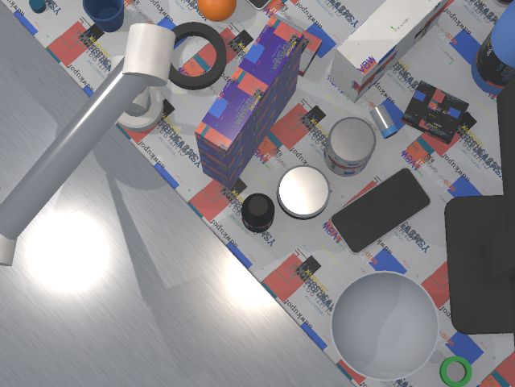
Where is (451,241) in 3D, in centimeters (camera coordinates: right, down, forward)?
(30.8, 7.6, 179.0)

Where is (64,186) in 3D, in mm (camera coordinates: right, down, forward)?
(-442, -16, 2578)

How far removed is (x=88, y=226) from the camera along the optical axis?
2563 millimetres

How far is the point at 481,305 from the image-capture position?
1773 mm

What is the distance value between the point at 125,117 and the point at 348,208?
0.385m

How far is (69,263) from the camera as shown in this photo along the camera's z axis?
2.548m

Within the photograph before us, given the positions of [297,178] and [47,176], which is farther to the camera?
[297,178]

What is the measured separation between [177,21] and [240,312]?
0.873 m

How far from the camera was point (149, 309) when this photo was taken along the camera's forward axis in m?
2.531

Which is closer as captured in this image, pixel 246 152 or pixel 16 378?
pixel 246 152

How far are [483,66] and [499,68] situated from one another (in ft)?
0.172

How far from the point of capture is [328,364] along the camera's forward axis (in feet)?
8.244

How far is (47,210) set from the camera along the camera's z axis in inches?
101.11

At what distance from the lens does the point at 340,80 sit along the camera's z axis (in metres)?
1.795

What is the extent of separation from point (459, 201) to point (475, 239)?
0.211ft

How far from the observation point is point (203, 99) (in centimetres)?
183.8

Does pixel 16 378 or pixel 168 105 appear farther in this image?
pixel 16 378

